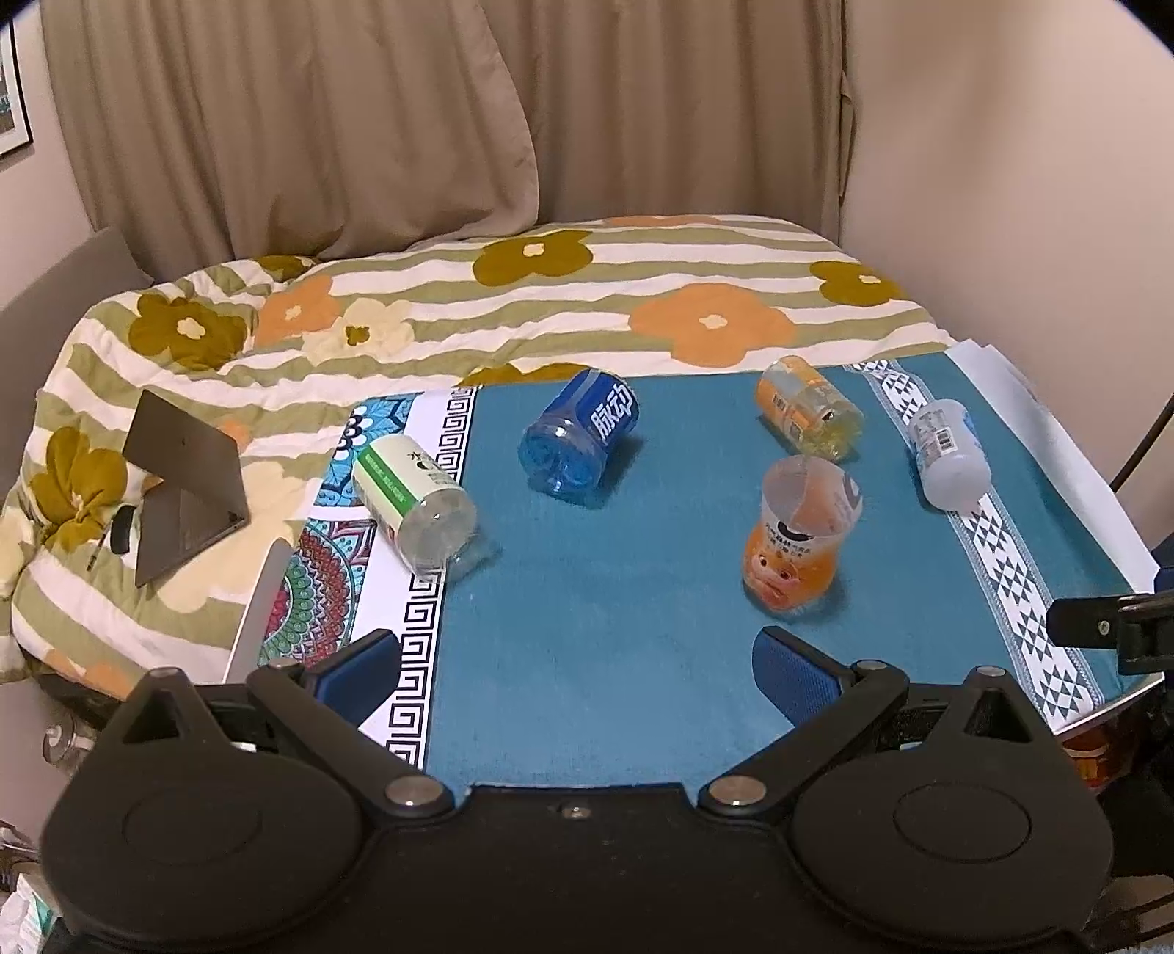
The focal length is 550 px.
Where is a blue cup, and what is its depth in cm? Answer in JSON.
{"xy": [564, 452], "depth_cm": 37.5}
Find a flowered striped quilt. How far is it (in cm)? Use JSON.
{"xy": [266, 349], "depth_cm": 101.0}
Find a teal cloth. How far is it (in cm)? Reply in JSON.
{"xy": [593, 657], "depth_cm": 32.2}
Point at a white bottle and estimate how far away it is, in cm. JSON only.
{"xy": [952, 461], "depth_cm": 33.6}
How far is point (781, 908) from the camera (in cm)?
4.1
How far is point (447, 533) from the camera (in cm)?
36.0
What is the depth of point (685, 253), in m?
1.07
